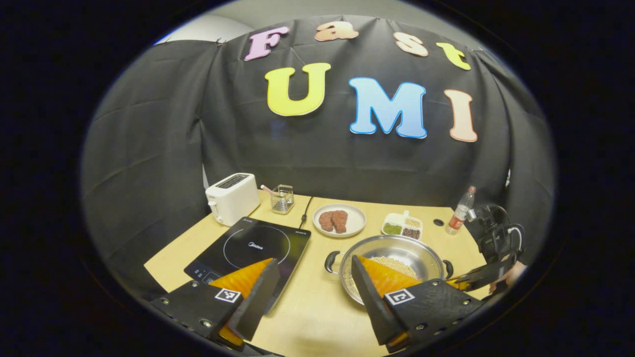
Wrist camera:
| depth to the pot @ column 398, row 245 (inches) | 16.7 |
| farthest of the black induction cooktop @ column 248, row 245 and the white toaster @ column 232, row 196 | white toaster |
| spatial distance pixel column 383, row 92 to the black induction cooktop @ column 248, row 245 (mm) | 891 |
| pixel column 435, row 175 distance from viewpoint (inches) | 26.8 |
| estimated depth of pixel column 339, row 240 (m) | 0.532 |
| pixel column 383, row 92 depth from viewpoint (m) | 0.603 |
